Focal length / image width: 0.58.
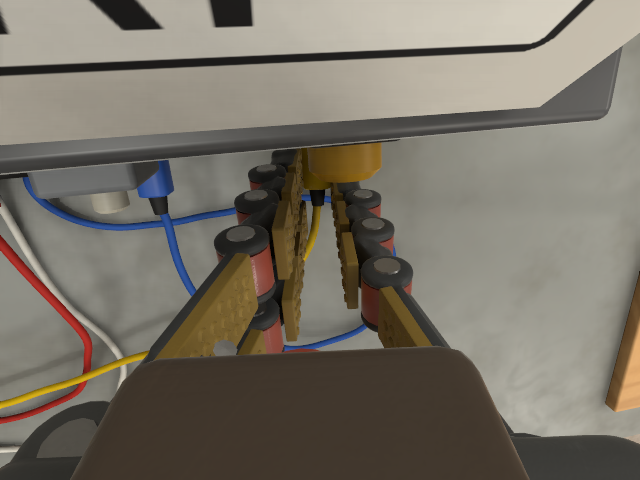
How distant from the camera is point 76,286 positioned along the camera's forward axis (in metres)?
0.231

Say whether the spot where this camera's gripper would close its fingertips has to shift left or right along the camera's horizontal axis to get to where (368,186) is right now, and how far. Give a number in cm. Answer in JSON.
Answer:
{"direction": "right", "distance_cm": 3.2}

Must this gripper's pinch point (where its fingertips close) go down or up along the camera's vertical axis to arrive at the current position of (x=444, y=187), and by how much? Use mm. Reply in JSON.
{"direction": "up", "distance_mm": 21}

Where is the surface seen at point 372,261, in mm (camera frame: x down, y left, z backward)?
(6, -15, -112)

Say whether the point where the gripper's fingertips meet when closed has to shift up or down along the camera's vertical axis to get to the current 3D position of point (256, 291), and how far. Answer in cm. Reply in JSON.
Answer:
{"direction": "down", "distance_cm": 2.8}

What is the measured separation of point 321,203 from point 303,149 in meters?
0.027

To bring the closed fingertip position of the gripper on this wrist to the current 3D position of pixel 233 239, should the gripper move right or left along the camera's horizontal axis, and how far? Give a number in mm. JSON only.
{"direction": "left", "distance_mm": 22}

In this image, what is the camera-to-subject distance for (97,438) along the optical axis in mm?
28

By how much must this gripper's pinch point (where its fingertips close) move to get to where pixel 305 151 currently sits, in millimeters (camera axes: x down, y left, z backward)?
(-26, 6, -2)

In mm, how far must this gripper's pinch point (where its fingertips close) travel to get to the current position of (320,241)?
83

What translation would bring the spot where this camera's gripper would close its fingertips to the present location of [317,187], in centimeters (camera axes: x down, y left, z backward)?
(-1.0, 0.0, -0.8)

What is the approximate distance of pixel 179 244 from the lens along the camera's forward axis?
0.766ft

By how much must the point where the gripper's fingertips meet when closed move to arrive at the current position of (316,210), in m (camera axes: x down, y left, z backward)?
(0.000, 0.001, -0.019)

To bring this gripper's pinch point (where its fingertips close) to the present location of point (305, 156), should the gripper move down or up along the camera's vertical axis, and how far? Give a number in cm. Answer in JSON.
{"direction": "up", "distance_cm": 2.4}

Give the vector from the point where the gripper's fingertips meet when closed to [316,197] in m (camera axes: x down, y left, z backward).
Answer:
(-0.006, 0.001, -0.013)

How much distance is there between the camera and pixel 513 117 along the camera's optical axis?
0.074 meters

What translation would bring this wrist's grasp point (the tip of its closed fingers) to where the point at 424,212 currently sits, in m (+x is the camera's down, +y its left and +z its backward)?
(-0.004, -0.071, -0.087)

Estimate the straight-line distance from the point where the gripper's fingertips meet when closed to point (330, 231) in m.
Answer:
0.081
